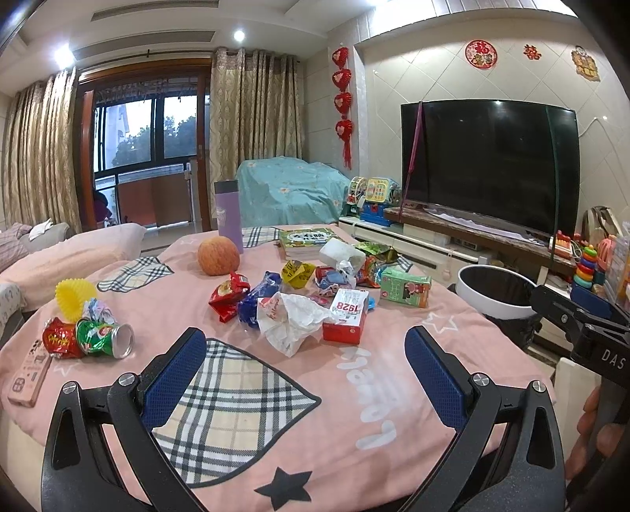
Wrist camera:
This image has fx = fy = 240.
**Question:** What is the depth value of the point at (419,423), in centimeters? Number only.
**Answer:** 16.7

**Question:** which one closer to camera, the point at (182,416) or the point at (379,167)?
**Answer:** point at (182,416)

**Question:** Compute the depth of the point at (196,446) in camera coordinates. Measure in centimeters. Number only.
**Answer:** 15.0

